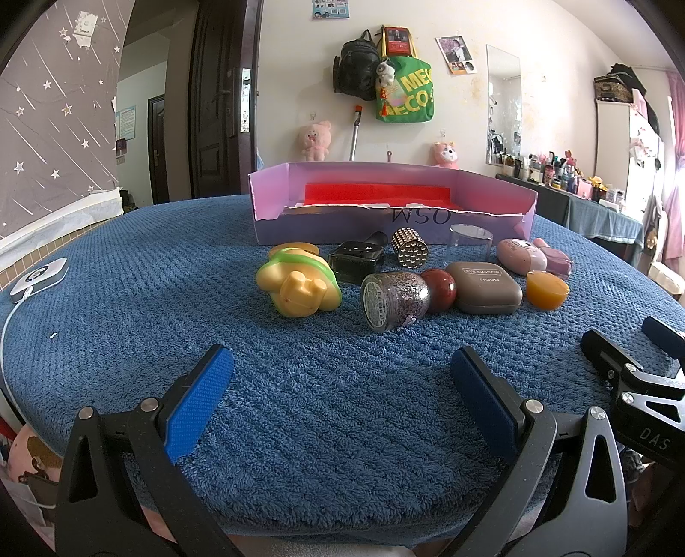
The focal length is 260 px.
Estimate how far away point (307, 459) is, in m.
0.07
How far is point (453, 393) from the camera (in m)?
0.10
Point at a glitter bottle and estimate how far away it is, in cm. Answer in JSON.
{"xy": [394, 300], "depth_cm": 12.8}
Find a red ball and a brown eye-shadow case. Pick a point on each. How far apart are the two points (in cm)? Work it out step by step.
Red ball: at (441, 289), depth ≈ 14.1 cm
Brown eye-shadow case: at (486, 287), depth ≈ 14.4 cm
Difference across the image ≈ 3.2 cm
Depth difference = 14.4 − 14.1 = 0.3 cm
Distance = √(difference across the image² + depth difference²) = √(3.2² + 0.3²) = 3.2 cm
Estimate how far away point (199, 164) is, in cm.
115.5
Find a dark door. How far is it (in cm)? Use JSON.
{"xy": [223, 99], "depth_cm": 76.0}
